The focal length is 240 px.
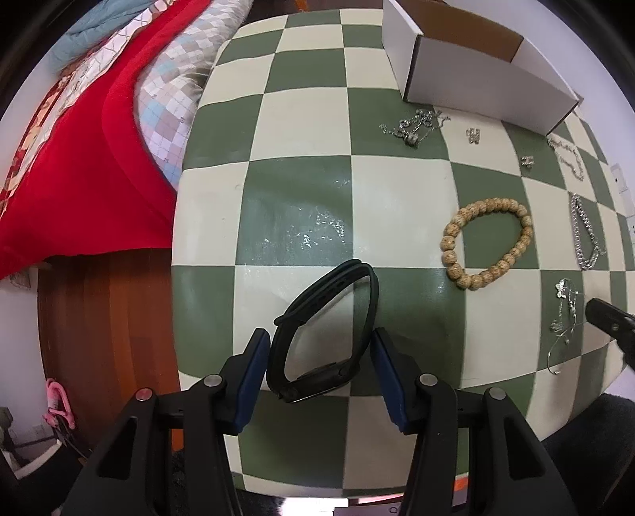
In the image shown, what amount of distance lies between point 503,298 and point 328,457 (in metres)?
0.162

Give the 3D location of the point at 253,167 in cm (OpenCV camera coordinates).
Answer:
(-4.9, -7.5, 16.3)

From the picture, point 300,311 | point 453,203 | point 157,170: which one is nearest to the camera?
point 300,311

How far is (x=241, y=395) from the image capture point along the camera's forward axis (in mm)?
68

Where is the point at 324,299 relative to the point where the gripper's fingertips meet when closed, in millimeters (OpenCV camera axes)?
(3, -19, -5)

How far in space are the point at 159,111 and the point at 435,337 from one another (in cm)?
34.2

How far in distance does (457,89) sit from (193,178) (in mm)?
229

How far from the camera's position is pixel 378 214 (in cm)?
14.9

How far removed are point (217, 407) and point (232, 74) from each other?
11.37 inches

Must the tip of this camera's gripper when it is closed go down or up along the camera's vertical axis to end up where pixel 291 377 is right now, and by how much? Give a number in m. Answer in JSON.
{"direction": "down", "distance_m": 0.031}

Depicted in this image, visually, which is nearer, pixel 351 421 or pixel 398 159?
pixel 351 421

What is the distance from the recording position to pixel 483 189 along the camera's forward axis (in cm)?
14.4

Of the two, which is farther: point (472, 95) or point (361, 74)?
point (361, 74)

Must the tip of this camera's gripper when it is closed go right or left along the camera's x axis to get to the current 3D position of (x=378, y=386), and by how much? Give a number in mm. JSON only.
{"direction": "right", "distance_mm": 36}

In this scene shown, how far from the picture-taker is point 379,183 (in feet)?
0.499

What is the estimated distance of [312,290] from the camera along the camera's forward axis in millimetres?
124

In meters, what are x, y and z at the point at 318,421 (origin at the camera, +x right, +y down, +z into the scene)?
(-0.001, 0.097, 0.134)

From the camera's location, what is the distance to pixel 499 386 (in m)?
0.123

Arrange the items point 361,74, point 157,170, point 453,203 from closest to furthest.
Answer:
point 453,203 → point 361,74 → point 157,170

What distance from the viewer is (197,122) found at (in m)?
0.179

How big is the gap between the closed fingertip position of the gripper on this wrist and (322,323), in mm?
13

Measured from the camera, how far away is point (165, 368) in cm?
59.9

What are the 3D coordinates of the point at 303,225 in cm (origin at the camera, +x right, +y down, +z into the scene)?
(-1.1, -2.8, 15.3)

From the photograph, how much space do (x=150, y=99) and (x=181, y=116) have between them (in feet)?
0.171

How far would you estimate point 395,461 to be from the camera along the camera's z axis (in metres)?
0.123

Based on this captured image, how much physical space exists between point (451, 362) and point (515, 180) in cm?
15.4

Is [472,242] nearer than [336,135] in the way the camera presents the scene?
Yes
